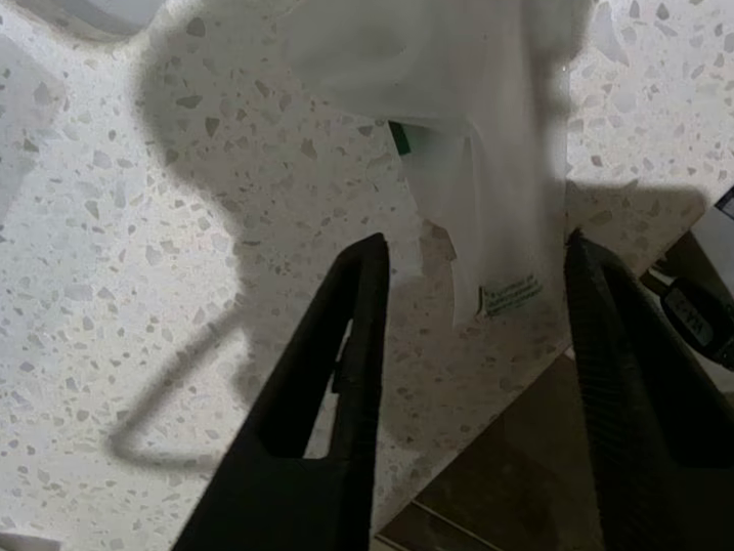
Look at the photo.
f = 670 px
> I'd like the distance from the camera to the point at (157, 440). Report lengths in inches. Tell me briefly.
In this image, the depth of the point at (157, 440) is roughly 8.0 in.
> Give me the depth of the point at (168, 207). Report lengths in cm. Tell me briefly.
From the viewpoint of this photo, the point at (168, 207) is 16.8 cm away.
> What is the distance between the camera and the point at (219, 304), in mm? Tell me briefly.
The point at (219, 304) has a depth from the camera of 179 mm.
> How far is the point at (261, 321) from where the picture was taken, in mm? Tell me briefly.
The point at (261, 321) lies at roughly 180 mm from the camera.
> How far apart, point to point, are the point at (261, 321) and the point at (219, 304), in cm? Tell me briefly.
The point at (261, 321) and the point at (219, 304) sit about 1.2 cm from each other.
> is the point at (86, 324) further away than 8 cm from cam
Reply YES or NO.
YES
